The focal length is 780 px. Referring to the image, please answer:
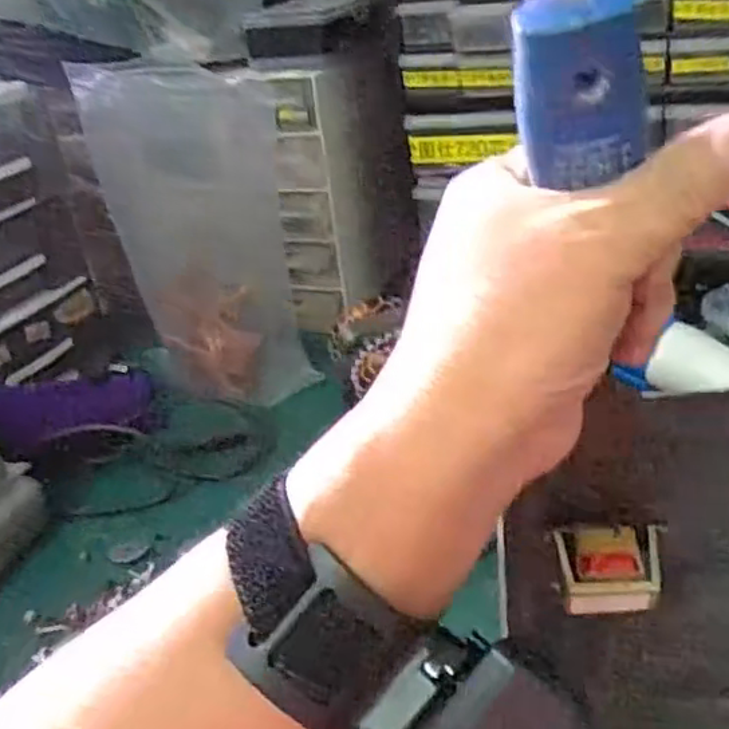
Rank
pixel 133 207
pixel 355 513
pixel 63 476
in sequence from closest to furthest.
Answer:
pixel 355 513
pixel 63 476
pixel 133 207

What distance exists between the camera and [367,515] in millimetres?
193

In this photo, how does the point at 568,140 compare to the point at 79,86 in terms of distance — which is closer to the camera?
the point at 568,140

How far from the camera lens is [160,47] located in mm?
756

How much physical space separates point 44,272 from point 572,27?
69.4 cm

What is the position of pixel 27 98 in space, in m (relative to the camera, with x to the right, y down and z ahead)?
(-0.312, -0.246, 0.726)

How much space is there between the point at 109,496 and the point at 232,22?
464 mm

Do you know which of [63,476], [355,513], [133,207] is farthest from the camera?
[133,207]

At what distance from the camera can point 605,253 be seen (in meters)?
0.190

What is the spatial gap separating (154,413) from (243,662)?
56.9cm

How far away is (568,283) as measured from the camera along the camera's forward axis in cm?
18.9

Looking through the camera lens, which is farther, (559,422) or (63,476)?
(63,476)

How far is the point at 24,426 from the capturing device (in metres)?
0.762

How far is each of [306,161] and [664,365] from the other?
0.375m

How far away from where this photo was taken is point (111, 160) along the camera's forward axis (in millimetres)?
719

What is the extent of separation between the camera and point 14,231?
28.82 inches

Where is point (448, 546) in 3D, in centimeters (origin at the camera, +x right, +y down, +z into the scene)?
(2.1, 4.6, 19.7)

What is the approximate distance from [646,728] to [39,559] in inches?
18.60

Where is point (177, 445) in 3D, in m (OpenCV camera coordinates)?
(-0.168, 0.073, 0.705)

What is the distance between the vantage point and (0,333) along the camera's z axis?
0.736 meters

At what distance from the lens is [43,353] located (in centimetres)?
77.8

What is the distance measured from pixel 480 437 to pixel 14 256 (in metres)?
0.662

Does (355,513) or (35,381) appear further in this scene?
(35,381)
